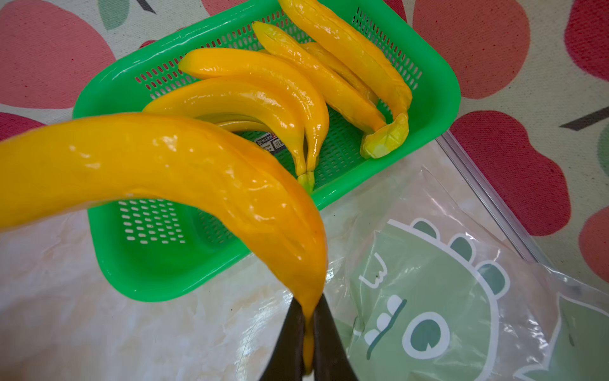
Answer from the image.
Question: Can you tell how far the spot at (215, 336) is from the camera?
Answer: 24.0 centimetres

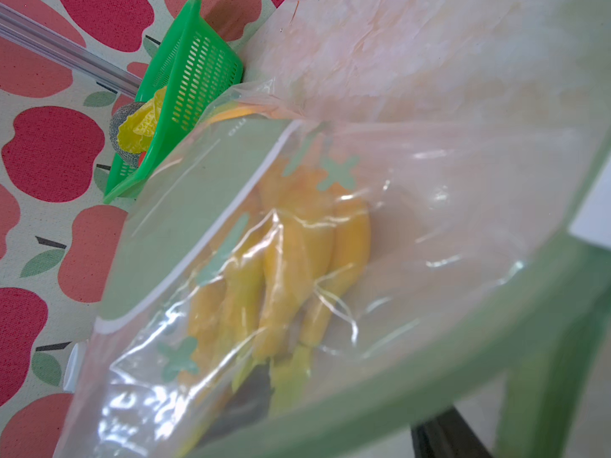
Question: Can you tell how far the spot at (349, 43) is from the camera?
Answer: 26.8 centimetres

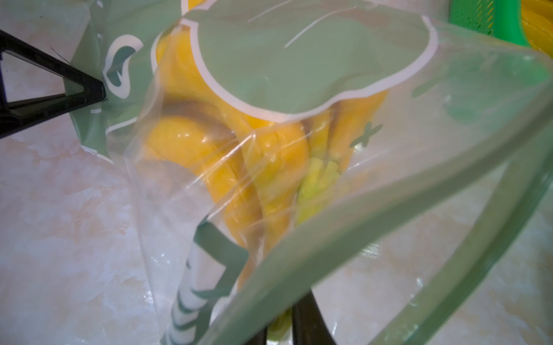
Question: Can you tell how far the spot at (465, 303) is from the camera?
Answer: 18.6 centimetres

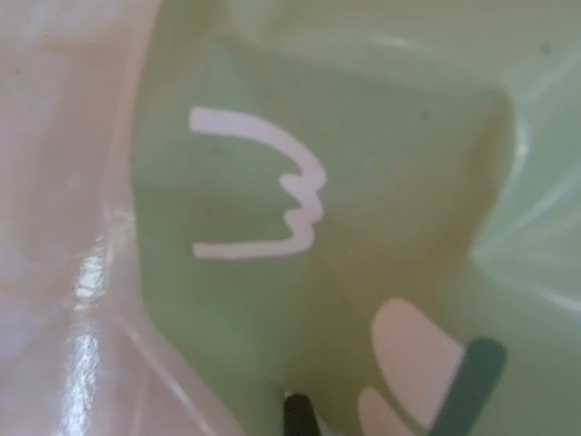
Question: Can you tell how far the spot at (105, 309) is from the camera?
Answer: 12.7 centimetres

